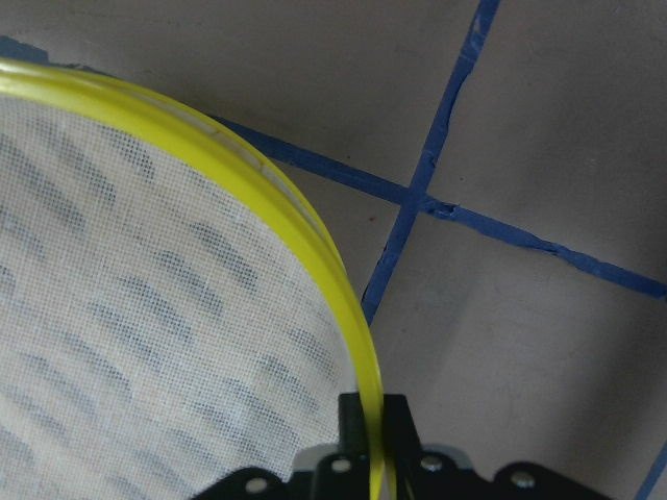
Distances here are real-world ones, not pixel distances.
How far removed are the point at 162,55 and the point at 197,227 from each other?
4.66 inches

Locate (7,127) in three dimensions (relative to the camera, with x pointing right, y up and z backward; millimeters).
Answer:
(-94, 35, -138)

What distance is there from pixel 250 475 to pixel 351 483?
22 millimetres

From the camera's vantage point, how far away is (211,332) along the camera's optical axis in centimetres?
16.3

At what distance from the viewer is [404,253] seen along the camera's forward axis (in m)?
0.265

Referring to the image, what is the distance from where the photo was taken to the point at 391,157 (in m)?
0.252

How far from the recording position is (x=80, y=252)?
152 mm

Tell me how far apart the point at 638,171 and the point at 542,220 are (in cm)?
6.2

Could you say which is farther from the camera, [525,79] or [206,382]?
[525,79]

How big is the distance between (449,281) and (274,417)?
0.455 feet

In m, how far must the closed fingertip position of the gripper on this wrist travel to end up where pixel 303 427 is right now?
0.027

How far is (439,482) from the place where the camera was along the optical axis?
0.107 metres

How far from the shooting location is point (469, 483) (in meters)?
0.108

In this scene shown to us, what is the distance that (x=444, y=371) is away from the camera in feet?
0.938

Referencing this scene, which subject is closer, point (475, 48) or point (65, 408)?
point (65, 408)

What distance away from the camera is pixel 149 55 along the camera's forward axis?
0.226m

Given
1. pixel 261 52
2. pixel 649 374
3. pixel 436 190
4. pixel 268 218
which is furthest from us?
pixel 649 374

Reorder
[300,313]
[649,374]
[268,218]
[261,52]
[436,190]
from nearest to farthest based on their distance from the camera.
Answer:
[268,218] < [300,313] < [261,52] < [436,190] < [649,374]

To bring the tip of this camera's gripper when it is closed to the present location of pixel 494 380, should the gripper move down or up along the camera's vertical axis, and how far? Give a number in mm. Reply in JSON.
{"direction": "down", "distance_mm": 21}

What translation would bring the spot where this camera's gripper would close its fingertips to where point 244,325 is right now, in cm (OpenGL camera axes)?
(-4.2, 3.2, -0.3)

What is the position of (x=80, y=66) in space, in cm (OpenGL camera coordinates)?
(-11.8, 8.5, -22.4)

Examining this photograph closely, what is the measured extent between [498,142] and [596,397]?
17.6 centimetres

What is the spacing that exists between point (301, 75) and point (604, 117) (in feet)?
0.543

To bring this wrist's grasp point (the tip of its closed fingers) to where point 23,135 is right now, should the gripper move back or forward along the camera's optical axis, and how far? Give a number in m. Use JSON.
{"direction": "back", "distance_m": 0.022}

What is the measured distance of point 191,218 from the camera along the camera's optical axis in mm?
152

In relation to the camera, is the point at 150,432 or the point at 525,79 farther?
the point at 525,79

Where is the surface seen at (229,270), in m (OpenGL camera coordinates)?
(-0.034, -0.007, -0.157)
